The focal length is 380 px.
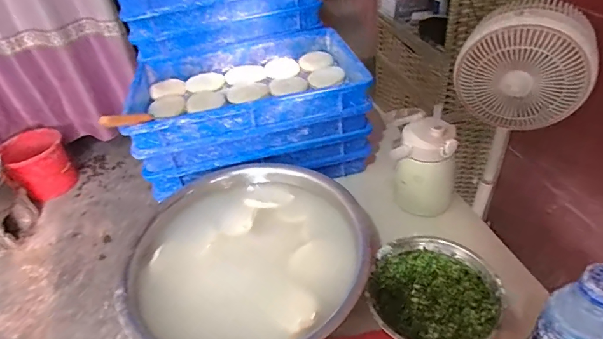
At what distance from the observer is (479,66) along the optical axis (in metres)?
0.782

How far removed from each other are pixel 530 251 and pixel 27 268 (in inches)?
80.40

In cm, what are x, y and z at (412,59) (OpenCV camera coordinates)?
(39.7, -39.2, 135.3)

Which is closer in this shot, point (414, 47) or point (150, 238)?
point (150, 238)

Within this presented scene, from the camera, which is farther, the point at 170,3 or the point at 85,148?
the point at 85,148

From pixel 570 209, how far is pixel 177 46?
47.94 inches

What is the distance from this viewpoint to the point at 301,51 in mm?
922

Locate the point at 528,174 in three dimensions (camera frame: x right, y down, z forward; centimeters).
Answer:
(77.7, 1.6, 129.4)

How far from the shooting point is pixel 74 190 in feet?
6.682

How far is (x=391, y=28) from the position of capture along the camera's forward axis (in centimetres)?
144.9

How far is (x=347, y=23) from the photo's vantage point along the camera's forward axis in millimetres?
1948

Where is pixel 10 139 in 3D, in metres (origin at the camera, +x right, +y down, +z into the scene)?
(-1.499, -0.156, 1.951)

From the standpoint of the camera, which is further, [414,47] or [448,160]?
[414,47]

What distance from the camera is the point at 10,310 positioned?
61.18 inches

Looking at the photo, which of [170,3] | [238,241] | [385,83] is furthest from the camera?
[385,83]

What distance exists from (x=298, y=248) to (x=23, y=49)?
177.8 cm

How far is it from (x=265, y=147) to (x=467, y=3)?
0.670 m

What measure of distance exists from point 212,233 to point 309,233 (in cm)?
16.8

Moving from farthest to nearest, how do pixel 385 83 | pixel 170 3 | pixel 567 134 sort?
pixel 385 83
pixel 567 134
pixel 170 3

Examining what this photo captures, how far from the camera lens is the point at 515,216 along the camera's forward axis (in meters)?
1.349

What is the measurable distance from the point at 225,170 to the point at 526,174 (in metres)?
1.086

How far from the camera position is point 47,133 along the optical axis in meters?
2.076

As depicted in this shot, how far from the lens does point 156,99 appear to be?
0.831 metres
